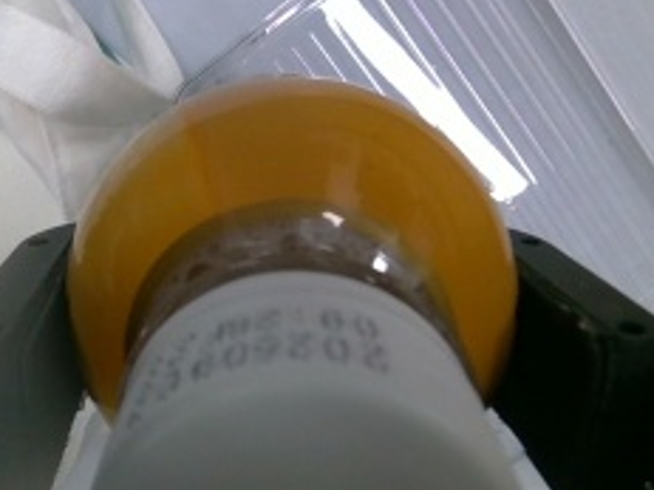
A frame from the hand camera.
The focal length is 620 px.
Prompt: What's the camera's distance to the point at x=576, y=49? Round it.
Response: 29cm

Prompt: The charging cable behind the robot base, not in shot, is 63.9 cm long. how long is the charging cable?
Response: 63.9 cm

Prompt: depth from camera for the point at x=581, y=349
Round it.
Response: 8cm

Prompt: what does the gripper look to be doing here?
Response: It seems to be grasping an orange bottle between its two dark fingers.

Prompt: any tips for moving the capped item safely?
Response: Hold it firmly around the body without squeezing too hard, and keep it upright.

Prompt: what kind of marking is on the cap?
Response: dotted dark printed digits, upside down

